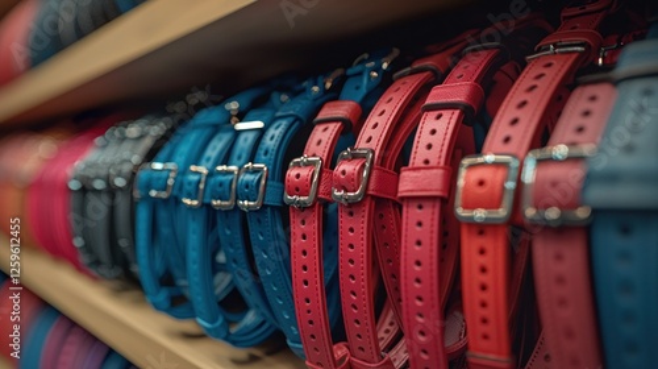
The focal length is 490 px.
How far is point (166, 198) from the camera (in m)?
0.607
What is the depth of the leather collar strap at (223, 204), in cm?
53.9
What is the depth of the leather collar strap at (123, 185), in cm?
68.1
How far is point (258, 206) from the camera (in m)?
0.500
